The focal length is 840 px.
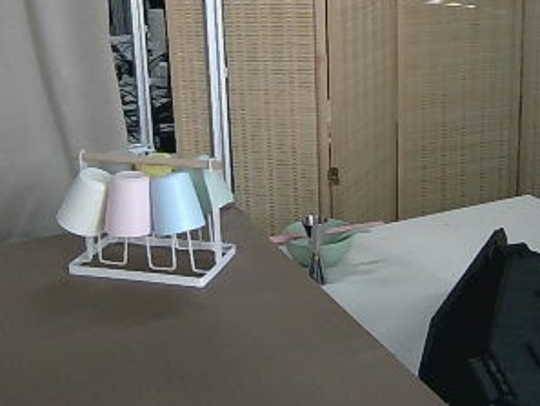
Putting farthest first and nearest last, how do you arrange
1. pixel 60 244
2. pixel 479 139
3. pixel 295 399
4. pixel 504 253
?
pixel 479 139, pixel 60 244, pixel 504 253, pixel 295 399

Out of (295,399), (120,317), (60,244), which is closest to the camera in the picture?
(295,399)

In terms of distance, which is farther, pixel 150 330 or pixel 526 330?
pixel 150 330

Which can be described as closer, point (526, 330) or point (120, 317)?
point (526, 330)

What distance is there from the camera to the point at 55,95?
77.99 inches

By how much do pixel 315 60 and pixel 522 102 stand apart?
804mm

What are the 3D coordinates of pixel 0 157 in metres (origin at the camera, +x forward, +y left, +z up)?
(1.997, 0.624, 0.108)

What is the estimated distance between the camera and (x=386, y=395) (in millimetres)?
967

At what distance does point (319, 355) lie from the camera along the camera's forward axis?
105.8 centimetres

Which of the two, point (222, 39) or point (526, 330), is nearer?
point (526, 330)

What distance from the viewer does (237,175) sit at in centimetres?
210.1

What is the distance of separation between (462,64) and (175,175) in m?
1.377

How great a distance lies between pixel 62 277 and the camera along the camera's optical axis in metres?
1.328

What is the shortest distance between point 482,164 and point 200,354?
63.17 inches

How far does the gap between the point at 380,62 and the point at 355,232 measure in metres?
0.831

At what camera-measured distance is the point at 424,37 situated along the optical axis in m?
2.312

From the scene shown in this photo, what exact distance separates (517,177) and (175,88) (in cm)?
110.2

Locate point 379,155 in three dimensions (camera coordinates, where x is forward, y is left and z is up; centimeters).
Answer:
(231.8, -30.3, 13.1)

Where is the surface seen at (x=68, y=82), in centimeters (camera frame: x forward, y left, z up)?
(197.3, 46.9, 28.1)

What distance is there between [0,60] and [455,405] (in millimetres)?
1383

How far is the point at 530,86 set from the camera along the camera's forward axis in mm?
2448

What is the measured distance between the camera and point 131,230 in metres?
1.245

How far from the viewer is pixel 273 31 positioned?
1975 mm
